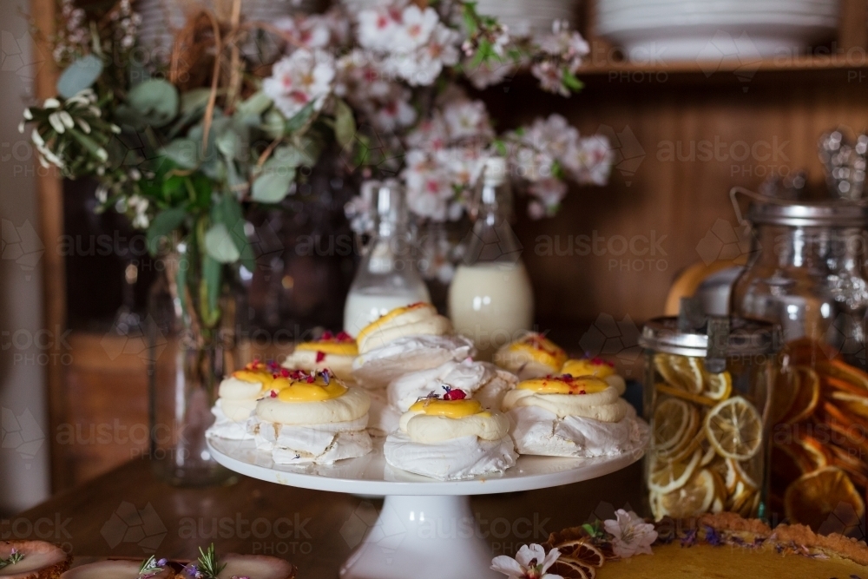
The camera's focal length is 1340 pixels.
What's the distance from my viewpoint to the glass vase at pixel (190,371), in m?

1.268

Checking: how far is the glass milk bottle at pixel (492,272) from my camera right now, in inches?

48.6

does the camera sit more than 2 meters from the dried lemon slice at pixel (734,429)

No.

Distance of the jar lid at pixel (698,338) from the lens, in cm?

103.6

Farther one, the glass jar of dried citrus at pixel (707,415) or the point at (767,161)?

point at (767,161)

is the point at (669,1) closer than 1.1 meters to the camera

No.

